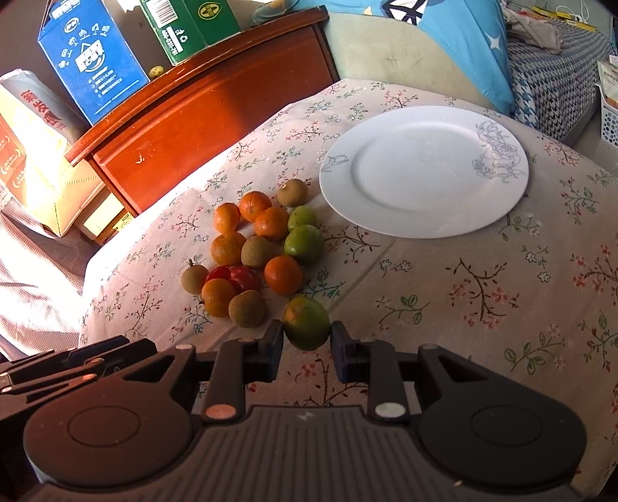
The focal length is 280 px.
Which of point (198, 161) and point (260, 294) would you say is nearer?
point (260, 294)

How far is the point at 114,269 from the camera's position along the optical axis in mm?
344

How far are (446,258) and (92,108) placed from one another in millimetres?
574

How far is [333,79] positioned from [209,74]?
0.240m

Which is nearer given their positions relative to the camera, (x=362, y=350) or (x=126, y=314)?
(x=362, y=350)

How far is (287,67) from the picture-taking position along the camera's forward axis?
1.371ft

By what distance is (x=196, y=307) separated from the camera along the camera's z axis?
243 millimetres

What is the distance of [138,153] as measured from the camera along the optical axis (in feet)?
1.245

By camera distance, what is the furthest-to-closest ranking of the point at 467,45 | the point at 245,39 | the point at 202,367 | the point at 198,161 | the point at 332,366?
the point at 198,161 → the point at 245,39 → the point at 467,45 → the point at 332,366 → the point at 202,367

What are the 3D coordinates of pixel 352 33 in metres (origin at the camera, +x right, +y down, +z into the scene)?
(0.080, -0.372, 0.361)

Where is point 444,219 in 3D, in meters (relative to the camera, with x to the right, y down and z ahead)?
(0.105, -0.030, 0.197)

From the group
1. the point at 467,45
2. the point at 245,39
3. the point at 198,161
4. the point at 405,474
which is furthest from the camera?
the point at 198,161

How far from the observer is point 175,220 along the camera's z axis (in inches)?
14.31

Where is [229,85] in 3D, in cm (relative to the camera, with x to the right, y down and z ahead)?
(-12.2, -28.0, 39.2)

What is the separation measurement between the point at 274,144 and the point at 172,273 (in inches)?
9.12

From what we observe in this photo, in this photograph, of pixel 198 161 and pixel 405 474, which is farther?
pixel 198 161

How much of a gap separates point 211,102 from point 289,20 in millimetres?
193

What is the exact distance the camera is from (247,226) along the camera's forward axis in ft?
0.941

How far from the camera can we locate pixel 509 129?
233mm

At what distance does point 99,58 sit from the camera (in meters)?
0.307

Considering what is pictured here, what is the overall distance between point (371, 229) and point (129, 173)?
397mm

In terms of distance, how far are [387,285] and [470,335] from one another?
6.8cm

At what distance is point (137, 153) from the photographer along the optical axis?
37.9 cm
